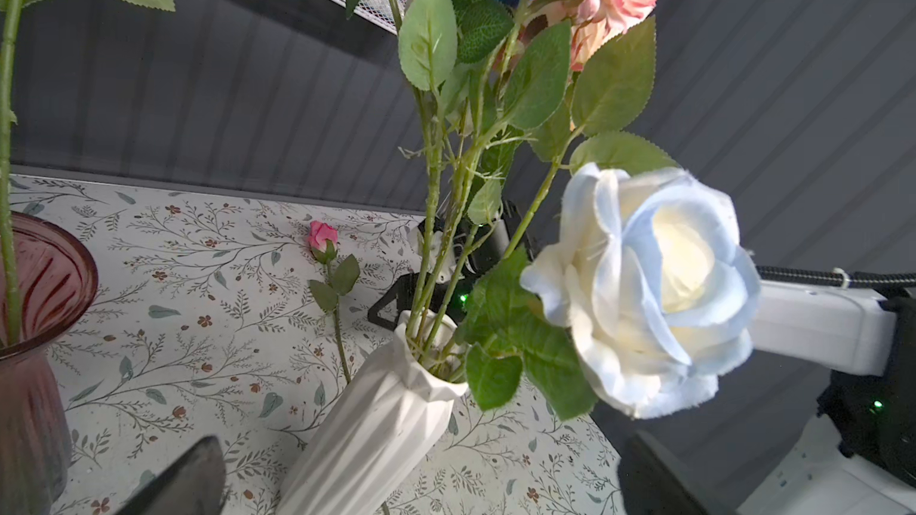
Q: How much further along its pointing direction must the tool tip go to reach the level of the white vase? I need it in cm. Just the number.
A: 13.6
Q: Fingertips: closer than 6 centimeters to the pale blue rose?
A: No.
Q: How far must the arm move sideways so the gripper is aligned with the white vase? I need it in cm.
A: left: 3.0
